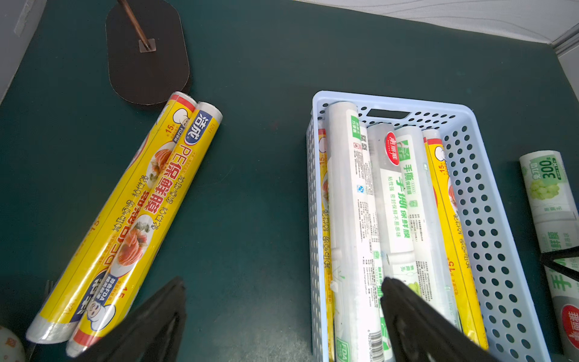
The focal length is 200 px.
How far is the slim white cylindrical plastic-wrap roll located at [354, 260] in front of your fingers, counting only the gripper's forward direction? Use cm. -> Roughly 9.6 cm.
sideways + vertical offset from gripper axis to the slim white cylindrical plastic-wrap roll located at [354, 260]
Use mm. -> Right 75 mm; down 91 mm.
